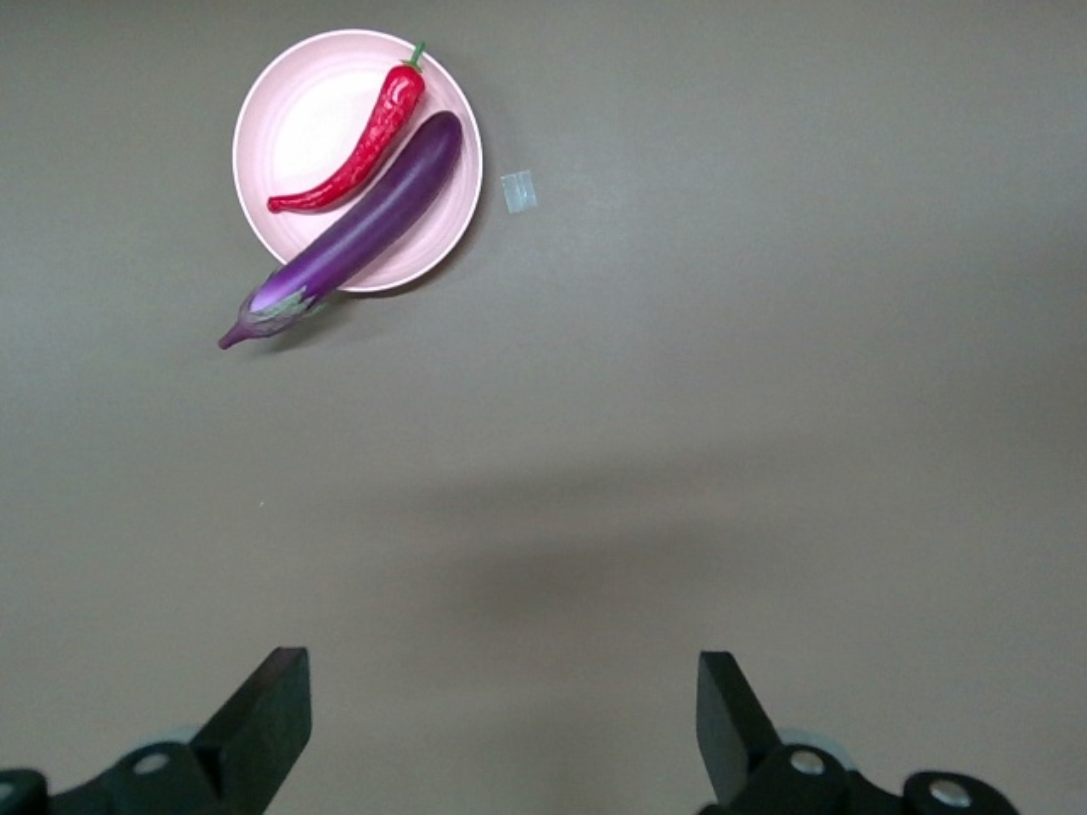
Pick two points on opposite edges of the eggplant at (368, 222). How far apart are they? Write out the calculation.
Physical size ≈ 22.4 cm
Endpoints: (253, 337), (460, 132)
Size in the image = √((460 - 253)² + (337 - 132)²) = 291 px
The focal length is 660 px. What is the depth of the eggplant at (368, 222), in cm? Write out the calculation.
Depth = focal length × physical size / size in the image = 660 × 22.4 / 291 = 50.8 cm
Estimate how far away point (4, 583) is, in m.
0.598
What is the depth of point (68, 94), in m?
0.537
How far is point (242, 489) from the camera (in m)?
0.578
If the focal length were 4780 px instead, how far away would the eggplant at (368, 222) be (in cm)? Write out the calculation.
Depth = focal length × physical size / size in the image = 4780 × 22.4 / 291 = 367.9 cm
